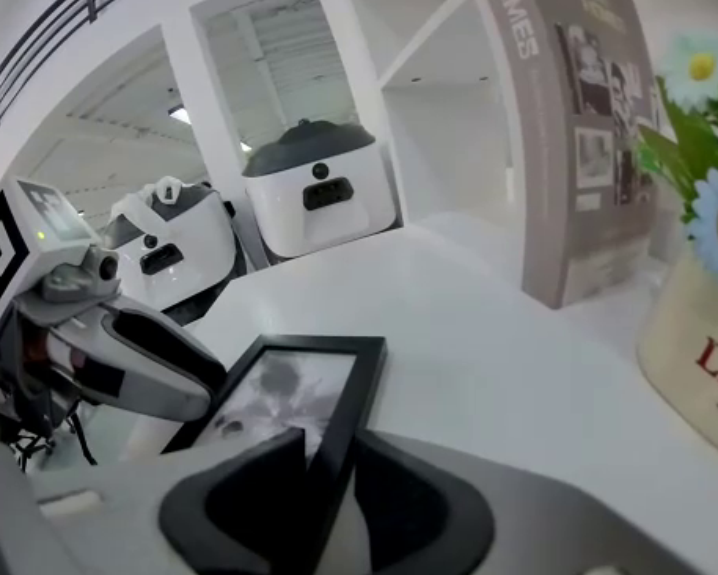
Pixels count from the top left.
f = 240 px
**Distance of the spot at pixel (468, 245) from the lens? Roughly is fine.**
about 12 inches

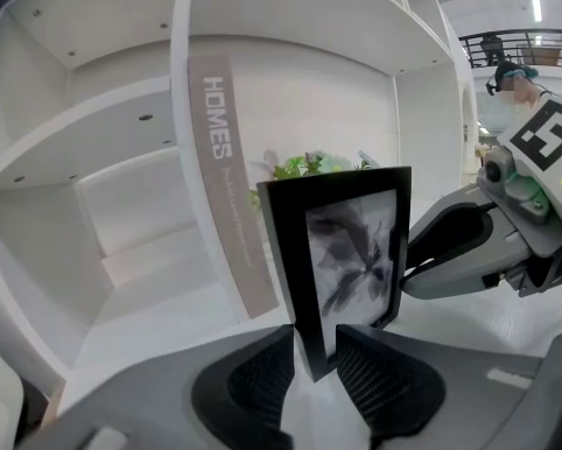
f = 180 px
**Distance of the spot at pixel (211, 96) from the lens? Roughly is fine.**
about 5 inches

